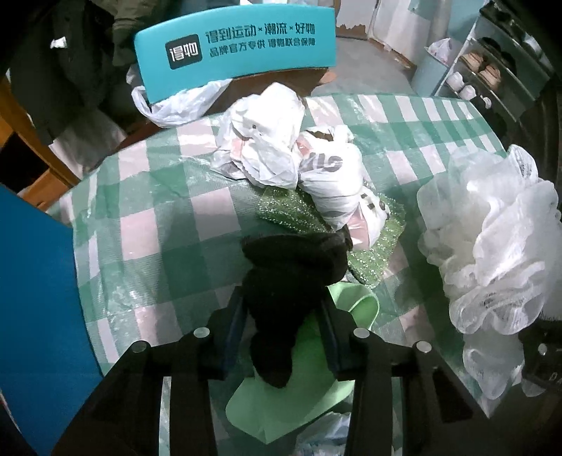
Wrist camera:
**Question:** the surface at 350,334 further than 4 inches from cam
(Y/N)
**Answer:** N

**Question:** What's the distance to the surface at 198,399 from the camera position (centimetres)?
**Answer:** Approximately 4.4 centimetres

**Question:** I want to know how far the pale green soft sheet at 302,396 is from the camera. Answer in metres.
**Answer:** Approximately 0.093 metres

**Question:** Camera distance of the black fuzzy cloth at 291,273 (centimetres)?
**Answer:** Approximately 9.9 centimetres

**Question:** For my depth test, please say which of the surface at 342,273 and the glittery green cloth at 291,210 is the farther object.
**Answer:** The glittery green cloth at 291,210

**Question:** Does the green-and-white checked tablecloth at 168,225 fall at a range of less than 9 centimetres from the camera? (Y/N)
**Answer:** N

